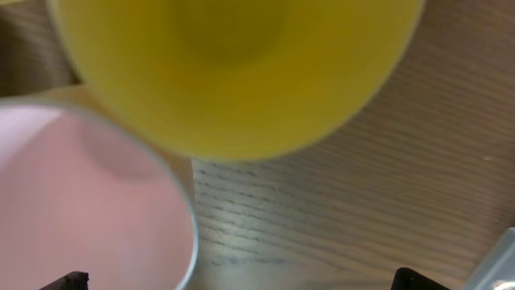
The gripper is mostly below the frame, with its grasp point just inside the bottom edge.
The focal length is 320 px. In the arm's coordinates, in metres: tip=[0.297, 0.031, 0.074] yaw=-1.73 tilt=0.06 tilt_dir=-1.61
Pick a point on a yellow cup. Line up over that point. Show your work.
Yellow cup: pixel (233, 78)
Spot straight below the gripper: (223, 167)
Gap right in the picture ~ 0.005 m
Gap up in the picture ~ 0.049 m
Picture right, in the arm's axes = (cos(yaw), sin(yaw)) = (cos(-1.73), sin(-1.73)) = (-0.159, -0.987)
Picture up, in the arm's axes = (-sin(yaw), cos(yaw)) = (0.987, -0.159)
Move = gap right * picture right + gap up * picture up = 0.005 * (-0.159, -0.987) + 0.049 * (0.987, -0.159) = (0.048, -0.013) m
Goal = tip + move = (0.297, 0.031) + (0.048, -0.013) = (0.345, 0.018) m
Length of the move = sqrt(0.048**2 + (-0.013)**2) = 0.050 m
Lined up before the move (within 0.02 m)? 0.050 >= 0.02, so no
